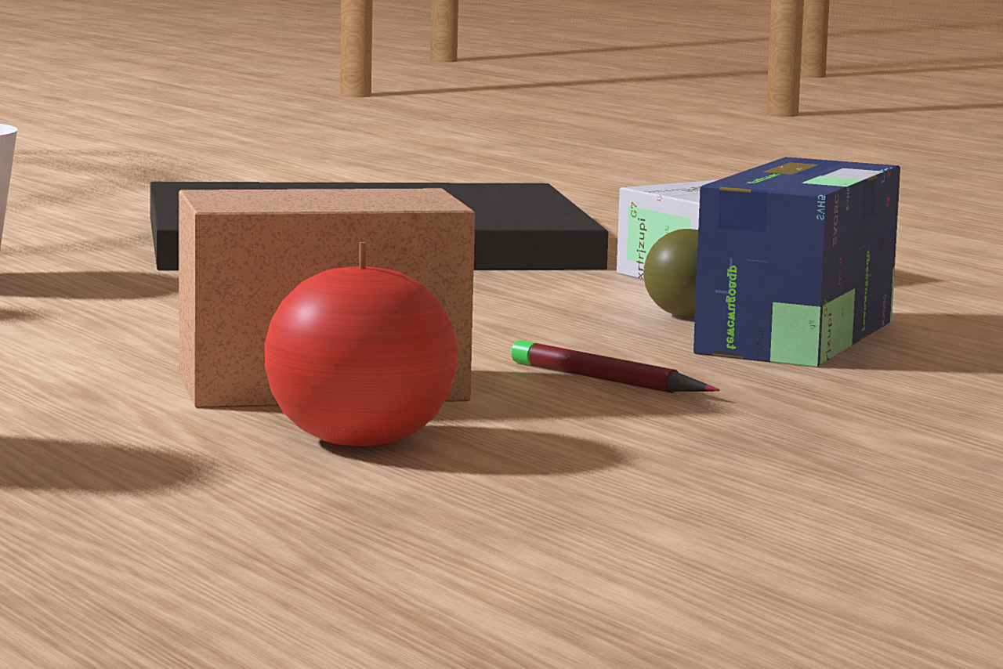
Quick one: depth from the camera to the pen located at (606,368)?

43.4 inches

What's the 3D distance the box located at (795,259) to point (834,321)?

1.6 inches

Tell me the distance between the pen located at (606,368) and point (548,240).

11.3 inches

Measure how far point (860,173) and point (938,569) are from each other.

16.1 inches

